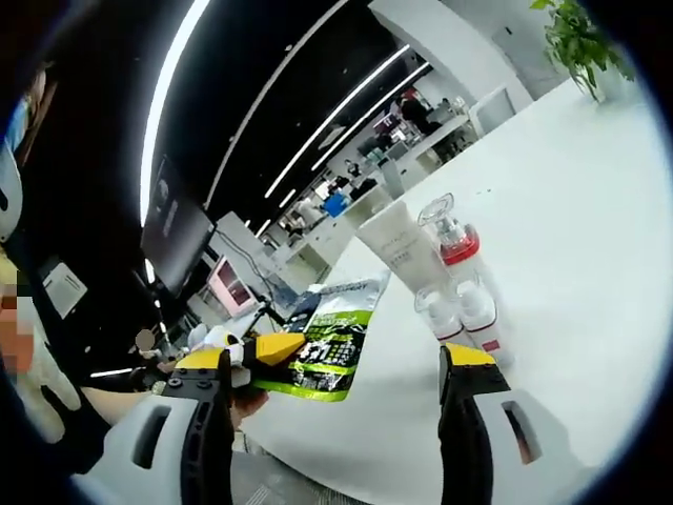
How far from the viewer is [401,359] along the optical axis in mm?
290

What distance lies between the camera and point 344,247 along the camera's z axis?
3029mm

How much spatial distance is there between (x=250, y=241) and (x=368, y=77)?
4233 millimetres

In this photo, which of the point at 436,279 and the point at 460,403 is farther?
the point at 436,279

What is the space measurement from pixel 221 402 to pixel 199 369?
0.070ft

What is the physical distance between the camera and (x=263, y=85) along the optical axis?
2216 millimetres

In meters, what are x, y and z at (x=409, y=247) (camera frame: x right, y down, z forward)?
(0.073, -0.005, 0.205)

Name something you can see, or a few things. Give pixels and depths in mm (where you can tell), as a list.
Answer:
- white tube (394, 246): 211 mm
- green sachet (331, 345): 182 mm
- potted plant (579, 43)
- white table (589, 230)

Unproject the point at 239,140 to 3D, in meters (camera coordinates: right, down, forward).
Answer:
(-1.530, -1.827, 3.050)

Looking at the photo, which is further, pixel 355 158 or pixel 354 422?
pixel 355 158

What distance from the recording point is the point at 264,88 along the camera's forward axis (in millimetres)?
2208

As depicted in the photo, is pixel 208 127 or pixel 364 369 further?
pixel 208 127

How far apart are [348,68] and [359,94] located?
0.938 m

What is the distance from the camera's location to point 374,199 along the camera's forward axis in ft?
8.846

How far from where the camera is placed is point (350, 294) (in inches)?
9.25

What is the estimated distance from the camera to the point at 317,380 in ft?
0.513

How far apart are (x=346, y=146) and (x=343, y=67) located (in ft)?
7.212

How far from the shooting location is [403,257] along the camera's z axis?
0.695 ft
